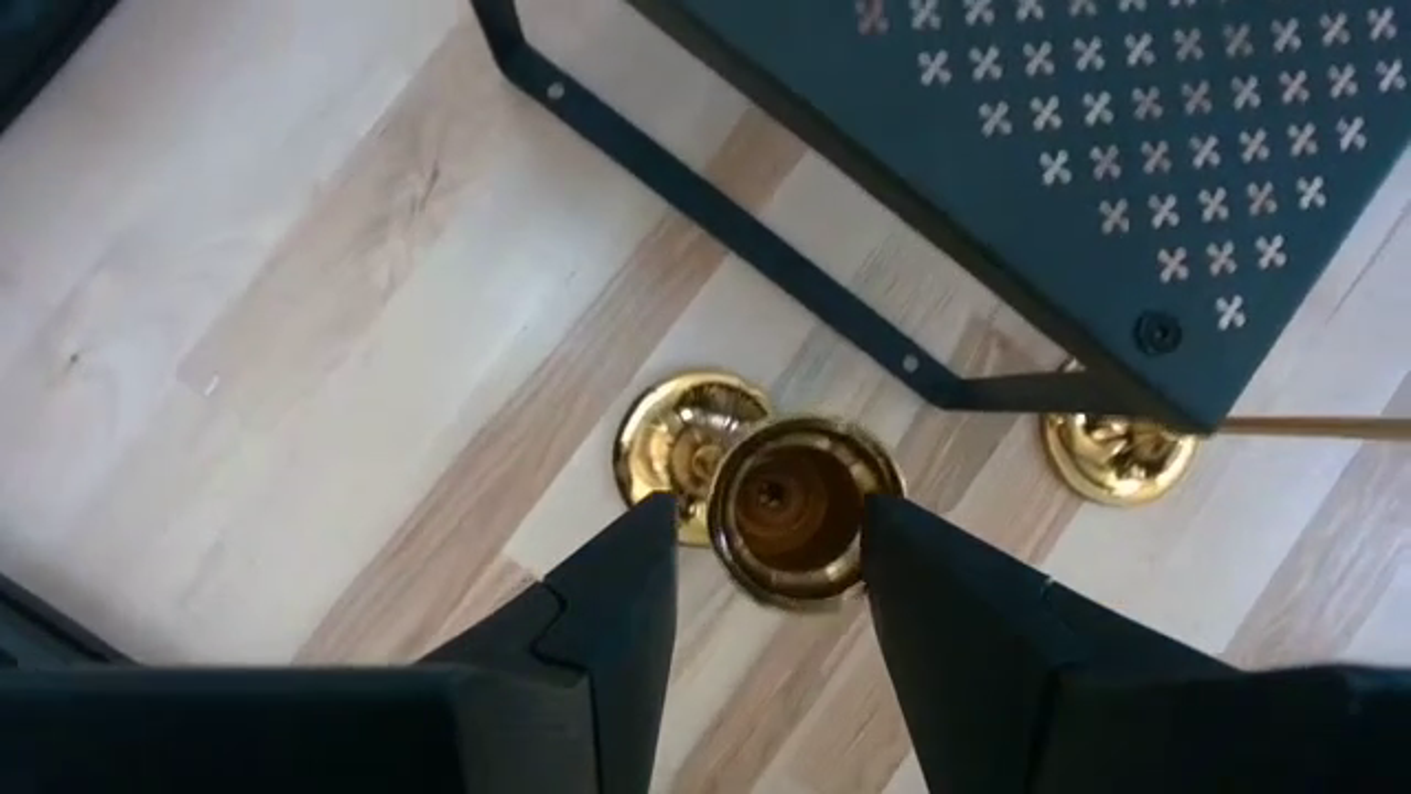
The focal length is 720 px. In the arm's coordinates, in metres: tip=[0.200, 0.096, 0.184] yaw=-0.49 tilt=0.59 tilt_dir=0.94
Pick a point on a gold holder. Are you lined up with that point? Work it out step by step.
Gold holder: pixel (772, 477)
Spot straight below the gripper: (765, 533)
Offset right in the image ≈ 0.001 m
Offset up in the image ≈ 0.009 m
Image right, in the arm's axes = (cos(yaw), sin(yaw)) = (cos(-0.49), sin(-0.49)) = (0.882, -0.471)
Image up, in the arm's axes = (-sin(yaw), cos(yaw)) = (0.471, 0.882)
Move = offset right × image right + offset up × image up = 0.001 × (0.882, -0.471) + 0.009 × (0.471, 0.882) = (0.005, 0.007) m
Target = tip + move = (0.200, 0.096) + (0.005, 0.007) = (0.205, 0.103) m
Distance to move = √(0.005² + 0.007²) = 0.009 m
Lined up (within 0.02 m)? 0.009 < 0.02, so yes
